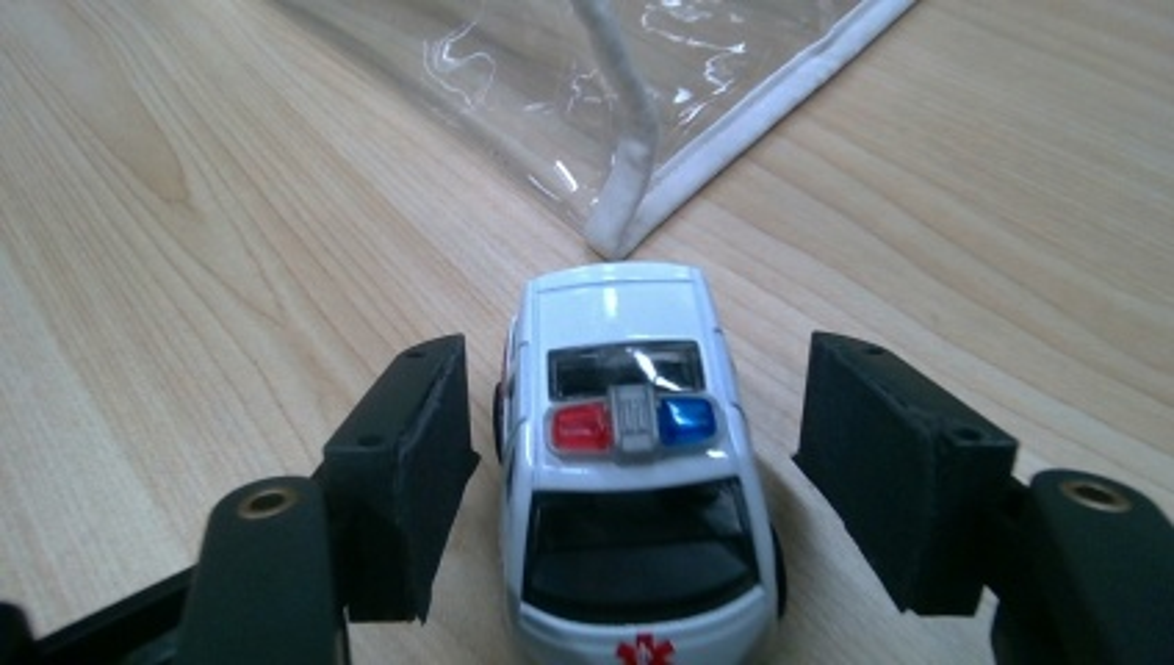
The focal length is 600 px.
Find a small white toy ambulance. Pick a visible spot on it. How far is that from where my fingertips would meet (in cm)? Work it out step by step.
Where the fingertips would meet: pixel (633, 367), depth ≈ 11.2 cm
Small white toy ambulance: pixel (640, 558), depth ≈ 7.2 cm
Forward = object depth - fingertip depth = 7.2 - 11.2 = -4.0 cm
Right of the fingertips ≈ -0.2 cm
Down from the fingertips ≈ 2.0 cm
Total distance = √(forward² + right² + down²) = √((-4.0)² + (-0.2)² + 2.0²) = 4.5 cm
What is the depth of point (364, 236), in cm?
15.0
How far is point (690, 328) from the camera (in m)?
0.096
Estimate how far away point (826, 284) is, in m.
0.137
